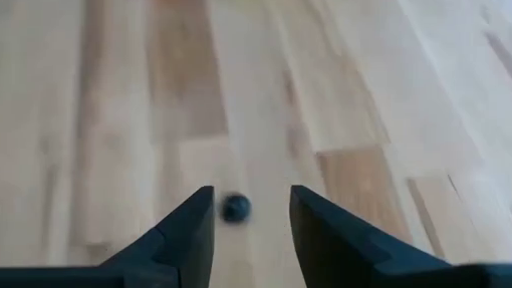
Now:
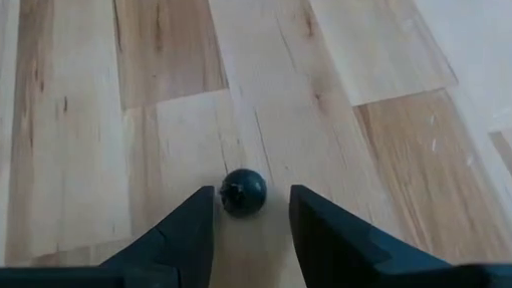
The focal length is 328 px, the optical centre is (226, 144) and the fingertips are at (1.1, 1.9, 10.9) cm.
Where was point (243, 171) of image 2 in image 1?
[236, 196]
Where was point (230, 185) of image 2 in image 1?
[226, 204]
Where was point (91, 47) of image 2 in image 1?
[130, 94]
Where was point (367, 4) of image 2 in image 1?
[331, 78]
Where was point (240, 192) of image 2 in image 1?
[233, 208]
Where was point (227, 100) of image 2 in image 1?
[227, 142]
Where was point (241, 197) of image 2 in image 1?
[234, 212]
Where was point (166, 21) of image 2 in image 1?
[186, 78]
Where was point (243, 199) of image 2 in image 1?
[235, 213]
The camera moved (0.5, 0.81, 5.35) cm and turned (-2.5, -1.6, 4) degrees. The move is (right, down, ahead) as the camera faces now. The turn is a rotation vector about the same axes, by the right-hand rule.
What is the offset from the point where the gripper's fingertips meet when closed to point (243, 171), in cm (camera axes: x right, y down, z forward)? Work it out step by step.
In image 1: (236, 196)
Lens distortion: small
Corrected for the turn = (236, 196) rotated by (2.5, 1.6, -4) degrees = (248, 180)
Parallax in y = 180 − 171 = 9 px, too small to triangulate
Depth ≈ 10.9 cm
Right of the camera = (x − centre x) × depth ÷ focal length = (243 − 226) × 10.9 ÷ 328 = 0.6 cm
Down from the camera = (y − centre y) × depth ÷ focal length = (171 − 144) × 10.9 ÷ 328 = 0.9 cm
From the fingertips = (right, down, depth) − fingertips = (0.6, 0.9, 10.9) − (1.1, 1.9, 10.9) = (-0.5, -1.0, 0.0) cm
Between the fingers? yes
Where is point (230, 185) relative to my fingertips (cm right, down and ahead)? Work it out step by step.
In image 1: (226, 204)
Lens distortion: small
Corrected for the turn = (226, 204) rotated by (2.5, 1.6, -4) degrees = (239, 189)
Parallax in x = 239 − 230 = 9 px, too small to triangulate
Depth ≈ 10.7 cm
Right of the camera = (x − centre x) × depth ÷ focal length = (230 − 226) × 10.7 ÷ 328 = 0.1 cm
Down from the camera = (y − centre y) × depth ÷ focal length = (185 − 144) × 10.7 ÷ 328 = 1.3 cm
From the fingertips = (right, down, depth) − fingertips = (0.1, 1.3, 10.7) − (1.1, 1.9, 10.9) = (-1.0, -0.6, -0.2) cm
Between the fingers? yes
